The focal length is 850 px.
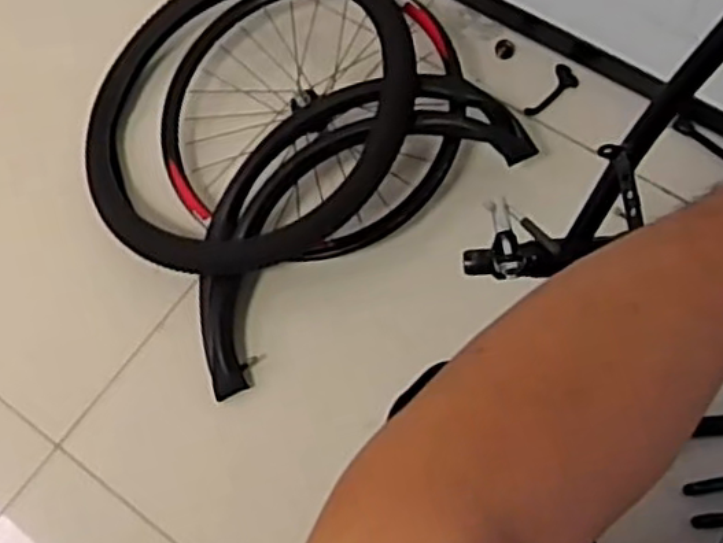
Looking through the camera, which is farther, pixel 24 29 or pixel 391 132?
pixel 24 29

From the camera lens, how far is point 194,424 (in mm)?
1185

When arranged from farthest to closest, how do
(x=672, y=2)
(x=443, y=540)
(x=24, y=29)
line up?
(x=24, y=29) > (x=672, y=2) > (x=443, y=540)

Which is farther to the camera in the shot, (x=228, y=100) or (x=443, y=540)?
(x=228, y=100)

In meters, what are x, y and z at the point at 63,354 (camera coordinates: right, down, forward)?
(-0.425, 0.119, 1.248)

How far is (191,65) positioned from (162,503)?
2.209ft

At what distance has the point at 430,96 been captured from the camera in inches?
48.02

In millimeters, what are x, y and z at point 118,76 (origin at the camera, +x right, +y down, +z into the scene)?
(-385, -311, 1385)

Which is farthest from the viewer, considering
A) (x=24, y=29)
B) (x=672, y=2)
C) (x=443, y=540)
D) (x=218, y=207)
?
(x=24, y=29)

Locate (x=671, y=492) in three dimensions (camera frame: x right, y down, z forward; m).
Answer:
(0.400, 0.286, 1.074)

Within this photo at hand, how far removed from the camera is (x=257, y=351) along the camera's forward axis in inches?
47.53

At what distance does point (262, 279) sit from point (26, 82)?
582mm

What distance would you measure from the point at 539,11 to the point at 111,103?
0.685 meters

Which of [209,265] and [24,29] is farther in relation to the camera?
[24,29]

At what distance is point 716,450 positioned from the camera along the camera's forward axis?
3.651 feet

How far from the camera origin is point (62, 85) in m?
1.446

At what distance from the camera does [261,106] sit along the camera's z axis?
53.04 inches

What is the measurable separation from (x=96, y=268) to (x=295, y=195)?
31.0 centimetres

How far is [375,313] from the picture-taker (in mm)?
1235

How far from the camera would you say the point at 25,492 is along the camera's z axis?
1197 mm

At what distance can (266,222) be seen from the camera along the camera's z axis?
124.8 cm

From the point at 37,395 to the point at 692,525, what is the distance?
35.52 inches

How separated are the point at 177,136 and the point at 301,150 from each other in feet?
0.674
